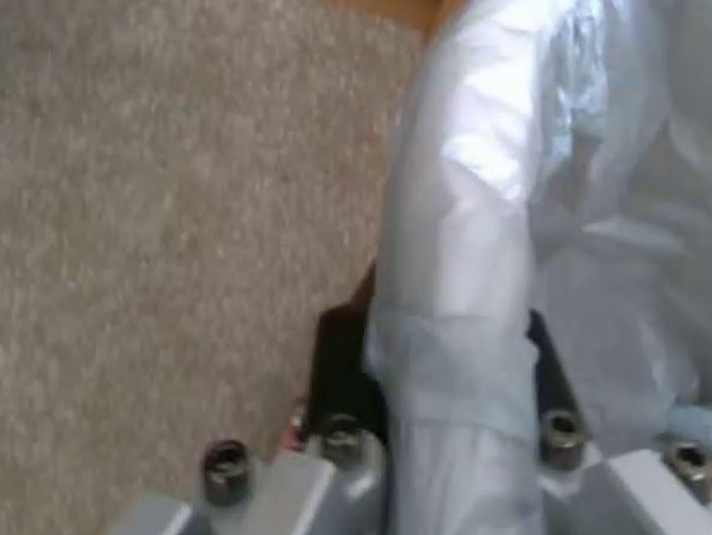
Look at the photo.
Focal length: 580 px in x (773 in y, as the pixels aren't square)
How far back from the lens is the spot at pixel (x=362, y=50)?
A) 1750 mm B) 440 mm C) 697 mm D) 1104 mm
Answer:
B) 440 mm
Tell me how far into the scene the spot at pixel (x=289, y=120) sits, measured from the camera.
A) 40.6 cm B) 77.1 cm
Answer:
A) 40.6 cm
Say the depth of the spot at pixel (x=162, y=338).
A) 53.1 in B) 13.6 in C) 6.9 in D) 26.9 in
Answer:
B) 13.6 in
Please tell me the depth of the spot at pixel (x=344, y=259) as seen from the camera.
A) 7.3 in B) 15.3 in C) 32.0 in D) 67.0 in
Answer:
B) 15.3 in
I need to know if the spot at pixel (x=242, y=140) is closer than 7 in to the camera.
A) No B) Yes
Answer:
A) No
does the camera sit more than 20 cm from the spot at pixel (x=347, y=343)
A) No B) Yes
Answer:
A) No
